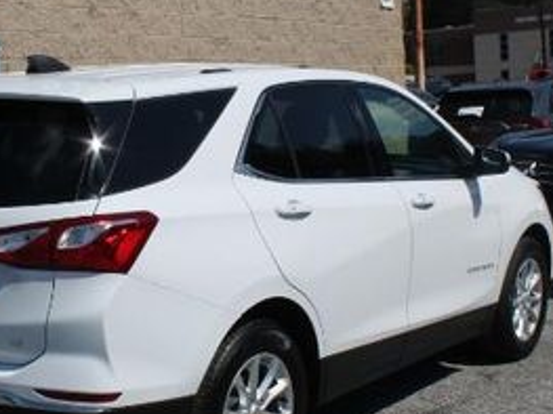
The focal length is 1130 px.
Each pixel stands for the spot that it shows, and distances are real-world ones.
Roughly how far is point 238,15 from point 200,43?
1.85 feet

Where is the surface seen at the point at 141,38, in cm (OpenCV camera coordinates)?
(-123, -153, 1021)

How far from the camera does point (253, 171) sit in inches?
177

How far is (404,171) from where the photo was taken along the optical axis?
5.53 metres

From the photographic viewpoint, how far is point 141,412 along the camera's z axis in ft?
12.7

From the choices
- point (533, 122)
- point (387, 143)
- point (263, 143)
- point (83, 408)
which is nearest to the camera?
point (83, 408)

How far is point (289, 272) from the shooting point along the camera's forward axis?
449cm

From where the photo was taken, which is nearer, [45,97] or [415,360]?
[45,97]

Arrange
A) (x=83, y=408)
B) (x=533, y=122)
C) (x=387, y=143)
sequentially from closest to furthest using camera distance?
(x=83, y=408), (x=387, y=143), (x=533, y=122)

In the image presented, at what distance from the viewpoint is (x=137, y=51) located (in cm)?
1020

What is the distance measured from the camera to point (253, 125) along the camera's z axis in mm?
4588

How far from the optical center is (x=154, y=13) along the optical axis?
10275 mm

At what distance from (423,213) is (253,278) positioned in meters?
1.48

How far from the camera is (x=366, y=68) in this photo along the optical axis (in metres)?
13.5

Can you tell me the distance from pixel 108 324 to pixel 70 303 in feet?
0.48

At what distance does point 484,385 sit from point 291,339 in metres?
2.01

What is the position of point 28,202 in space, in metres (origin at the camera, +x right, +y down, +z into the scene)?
(-0.86, -0.01, 3.86)

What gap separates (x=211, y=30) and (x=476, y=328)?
565 cm

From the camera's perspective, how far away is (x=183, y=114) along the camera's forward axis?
4.31 m

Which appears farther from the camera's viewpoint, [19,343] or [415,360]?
[415,360]

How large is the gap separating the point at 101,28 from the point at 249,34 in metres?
2.08

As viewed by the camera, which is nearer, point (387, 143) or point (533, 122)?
point (387, 143)

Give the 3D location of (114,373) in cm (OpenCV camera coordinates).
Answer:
(-55, 56, 378)
